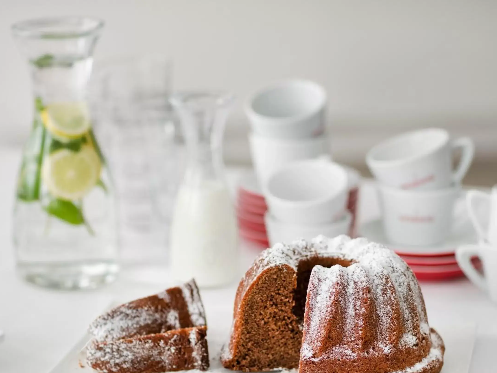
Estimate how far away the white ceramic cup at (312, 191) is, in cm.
135.8
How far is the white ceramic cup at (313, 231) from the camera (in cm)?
131.7
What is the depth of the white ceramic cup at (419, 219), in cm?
136.1
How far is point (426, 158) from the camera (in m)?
1.352
